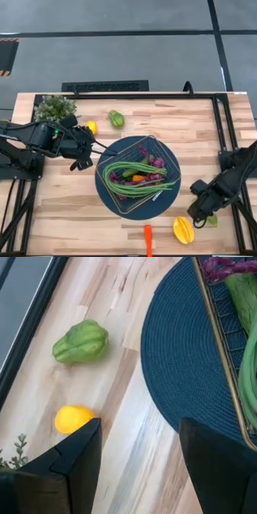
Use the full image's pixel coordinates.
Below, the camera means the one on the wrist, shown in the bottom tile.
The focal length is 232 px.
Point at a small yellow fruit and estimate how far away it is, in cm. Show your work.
Pixel: (73, 417)
Endpoints: (54, 428), (86, 407)
Apparent size = √((86 - 54)² + (428 - 407)²) = 38 px
Physical size ≈ 5.9 cm
Distance = focal length × physical size / apparent size = 232 × 5.9 / 38 = 36.0 cm
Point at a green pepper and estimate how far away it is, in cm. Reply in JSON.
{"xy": [79, 341], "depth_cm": 36.0}
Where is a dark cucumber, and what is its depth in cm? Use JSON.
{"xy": [248, 300], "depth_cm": 30.7}
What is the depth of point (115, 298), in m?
0.42
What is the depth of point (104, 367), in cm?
39.8
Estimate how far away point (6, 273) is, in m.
1.83
